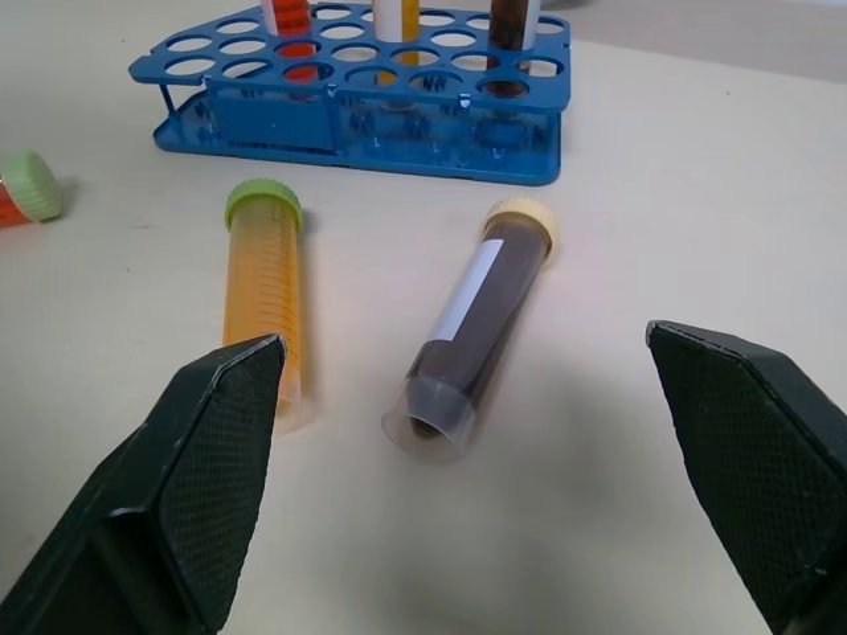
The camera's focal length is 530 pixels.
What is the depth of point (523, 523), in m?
0.154
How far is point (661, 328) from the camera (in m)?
0.095
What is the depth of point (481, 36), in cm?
32.3
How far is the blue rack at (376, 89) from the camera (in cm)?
28.6
